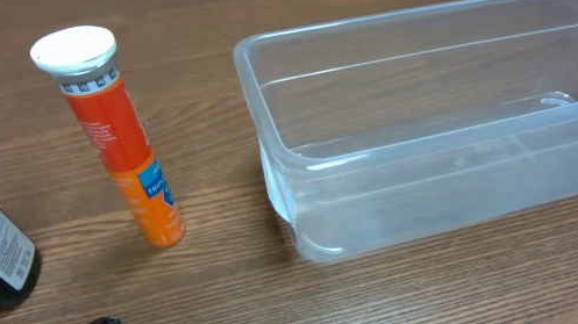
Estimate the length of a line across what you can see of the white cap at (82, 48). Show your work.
Real span ≈ 3.3 cm
Edges: (35, 64), (113, 38)
Span in pixels = √((113 - 35)² + (64 - 38)²) = 82 px
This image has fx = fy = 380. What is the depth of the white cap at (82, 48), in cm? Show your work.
Distance from the camera = focal length × real span / span in pixels = 380 × 3.3 / 82 = 15.3 cm
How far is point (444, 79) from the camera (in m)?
0.31
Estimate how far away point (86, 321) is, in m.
0.23
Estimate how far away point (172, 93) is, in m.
0.38
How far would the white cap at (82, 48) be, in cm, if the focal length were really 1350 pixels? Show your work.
Distance from the camera = focal length × real span / span in pixels = 1350 × 3.3 / 82 = 54.3 cm
